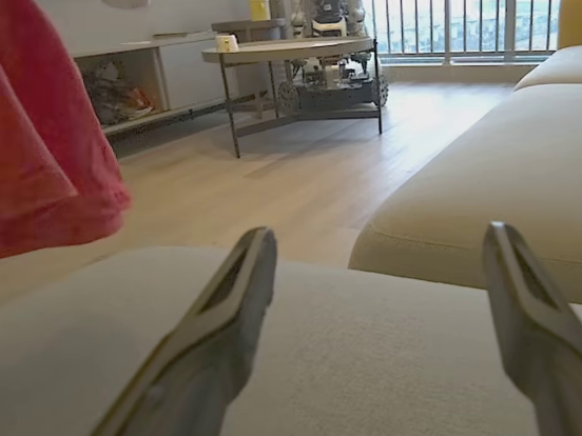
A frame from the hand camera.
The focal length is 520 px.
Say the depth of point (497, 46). approx. 3.726 m
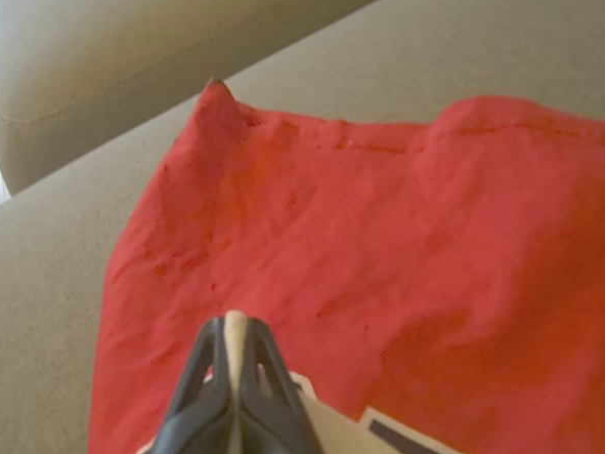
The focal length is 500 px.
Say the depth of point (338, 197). approx. 0.208 m
